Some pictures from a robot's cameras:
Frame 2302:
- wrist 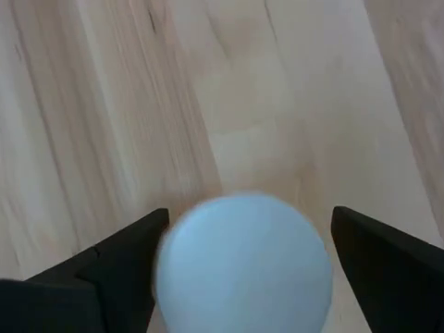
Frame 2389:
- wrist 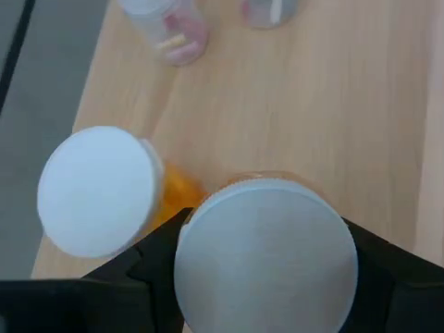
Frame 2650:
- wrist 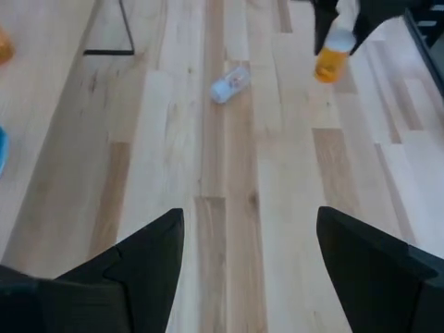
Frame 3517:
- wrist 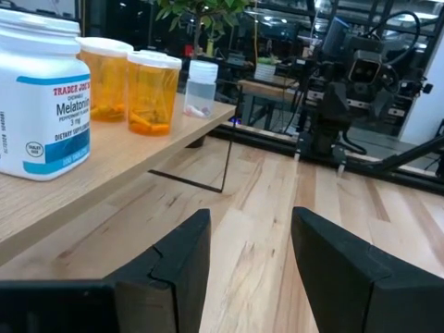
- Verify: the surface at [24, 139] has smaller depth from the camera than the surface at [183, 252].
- no
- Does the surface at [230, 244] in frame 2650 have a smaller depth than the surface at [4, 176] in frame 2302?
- no
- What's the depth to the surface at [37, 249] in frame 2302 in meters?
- 0.149m
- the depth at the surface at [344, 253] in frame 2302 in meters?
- 0.096m
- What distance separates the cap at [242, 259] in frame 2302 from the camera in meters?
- 0.073m
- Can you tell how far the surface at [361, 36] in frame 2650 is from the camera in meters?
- 0.406m
